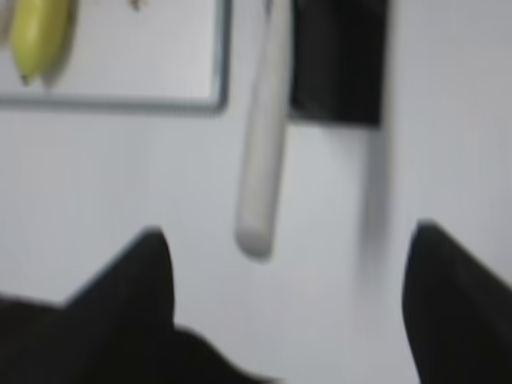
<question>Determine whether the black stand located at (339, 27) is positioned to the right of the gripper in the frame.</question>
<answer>Yes</answer>
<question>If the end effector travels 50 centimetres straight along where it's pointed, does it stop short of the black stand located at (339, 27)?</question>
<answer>No</answer>
